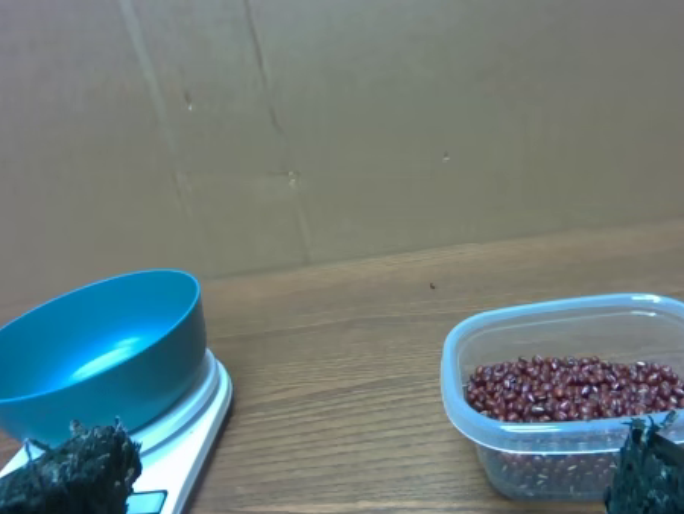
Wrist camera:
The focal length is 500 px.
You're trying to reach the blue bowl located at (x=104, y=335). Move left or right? Relative to the end effector, the blue bowl located at (x=104, y=335) falls on the left.
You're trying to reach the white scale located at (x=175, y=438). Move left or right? Relative to the end effector, the white scale located at (x=175, y=438) falls on the left.
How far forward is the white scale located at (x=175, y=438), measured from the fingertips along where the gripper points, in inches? Ignoring sideways offset, the white scale located at (x=175, y=438) is ahead of the fingertips along the approach axis by 7.7 inches.
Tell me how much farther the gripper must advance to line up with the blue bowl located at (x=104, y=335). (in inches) Counting only the direction the gripper points, the blue bowl located at (x=104, y=335) is ahead of the jaw tips by 11.5 inches.
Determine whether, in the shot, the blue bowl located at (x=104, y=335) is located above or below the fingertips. The blue bowl located at (x=104, y=335) appears above the fingertips in the shot.
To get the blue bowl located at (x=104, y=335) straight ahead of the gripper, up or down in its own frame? In the gripper frame, pointing straight at the blue bowl located at (x=104, y=335) requires the gripper to move down.
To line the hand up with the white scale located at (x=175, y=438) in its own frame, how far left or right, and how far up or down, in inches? Aligning the claw with the white scale located at (x=175, y=438) in the end effector's frame takes 5.8 inches to the left and 7.2 inches down.
